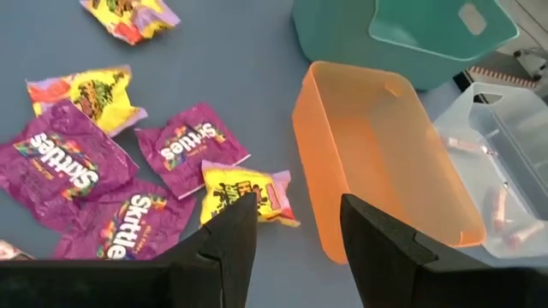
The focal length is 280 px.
Starting at the yellow packet at pixel (94, 88) and applying the offset to the magenta packet at pixel (194, 139) twice, on which side of the magenta packet at pixel (194, 139) do you land, left or right?
a) left
b) right
b) right
Which side of the orange bin at pixel (375, 157) do I nudge, left or right, so it ends up farther from the middle of the image?
a) left
b) right
a) left
Does moving the orange bin at pixel (375, 157) to the image centre require increasing its x-coordinate?
a) yes
b) no
b) no
Looking from the camera, where would a wedge on the magenta packet at pixel (194, 139) stop it from drifting sideways into the yellow packet at pixel (94, 88), left or right?
a) left
b) right
a) left
